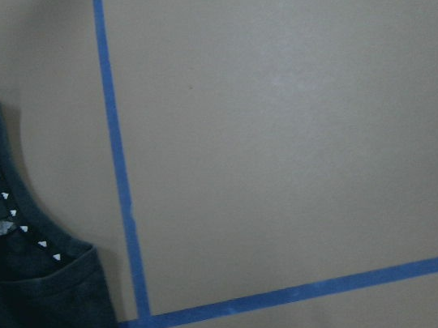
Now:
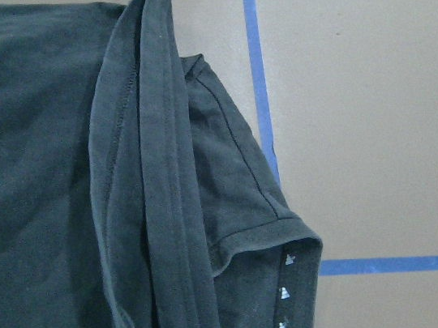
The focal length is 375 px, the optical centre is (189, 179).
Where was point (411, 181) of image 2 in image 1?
[273, 212]
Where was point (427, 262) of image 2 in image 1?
[293, 293]
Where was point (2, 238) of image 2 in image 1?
out of view
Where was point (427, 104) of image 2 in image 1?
[289, 128]
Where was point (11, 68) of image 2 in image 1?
out of view
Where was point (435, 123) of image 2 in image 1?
[299, 145]
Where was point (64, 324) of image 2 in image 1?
out of view
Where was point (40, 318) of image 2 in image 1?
out of view
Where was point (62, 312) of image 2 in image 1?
out of view
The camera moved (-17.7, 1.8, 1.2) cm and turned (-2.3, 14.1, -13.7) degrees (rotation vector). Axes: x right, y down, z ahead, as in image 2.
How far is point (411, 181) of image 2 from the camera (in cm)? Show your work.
Same point in image 1: (273, 212)
Lens distortion: small
Corrected for the turn = (273, 212) rotated by (2.3, -14.1, 13.7) degrees = (172, 204)
Parallax in x = 172 - 411 = -239 px
Pixels from centre = 172 - 189 = -17 px
Depth = (focal length * move right - pixels from centre * move ahead) / parallax = (375 * (-17.7) - (-17) * 1.2) / (-239) = (-6637.5 - (-20.4)) / (-239) = -6617.1 / (-239) = 27.7 cm
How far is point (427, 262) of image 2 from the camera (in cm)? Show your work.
Same point in image 1: (293, 293)
Lens distortion: small
Corrected for the turn = (293, 293) rotated by (2.3, -14.1, 13.7) degrees = (172, 284)
Parallax in x = 172 - 427 = -255 px
Pixels from centre = 172 - 189 = -17 px
Depth = (focal length * move right - pixels from centre * move ahead) / parallax = (375 * (-17.7) - (-17) * 1.2) / (-255) = (-6637.5 - (-20.4)) / (-255) = -6617.1 / (-255) = 25.9 cm
